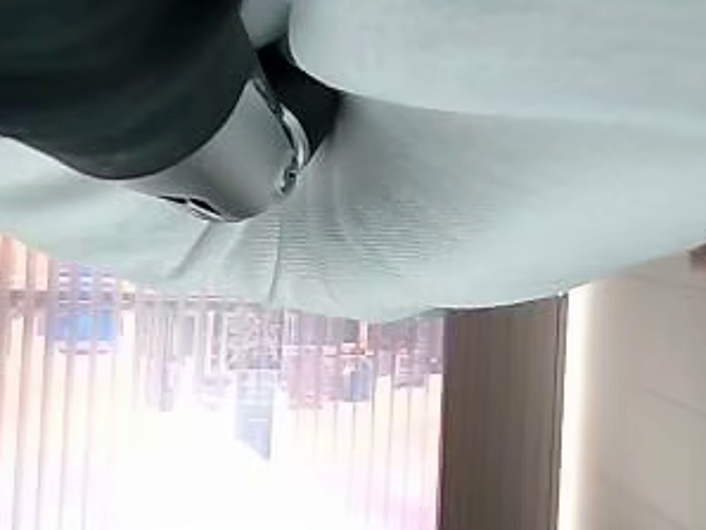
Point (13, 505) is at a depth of 1.84 metres.
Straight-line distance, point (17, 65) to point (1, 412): 1.97 metres.
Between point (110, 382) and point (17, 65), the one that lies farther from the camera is point (110, 382).
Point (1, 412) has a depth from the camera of 1.82 metres.
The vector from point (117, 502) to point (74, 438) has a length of 0.20 metres.
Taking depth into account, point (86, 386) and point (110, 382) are 0.06 metres apart.
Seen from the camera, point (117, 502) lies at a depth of 1.92 metres.
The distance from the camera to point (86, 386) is 1.88 metres.
